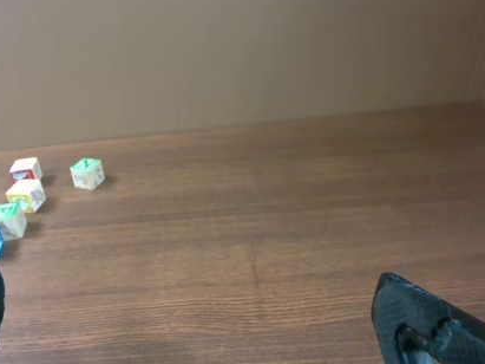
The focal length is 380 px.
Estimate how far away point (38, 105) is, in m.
0.604
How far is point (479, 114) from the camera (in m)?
0.594
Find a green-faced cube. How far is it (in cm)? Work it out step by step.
Location: (89, 176)
Edge pixels: (83, 157), (91, 189)
Size in pixels = √((91 − 83)² + (189 − 157)²) = 33 px
True size ≈ 4.3 cm
Depth = focal length × true size / size in pixels = 380 × 4.3 / 33 = 49.5 cm
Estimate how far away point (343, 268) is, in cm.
33.7
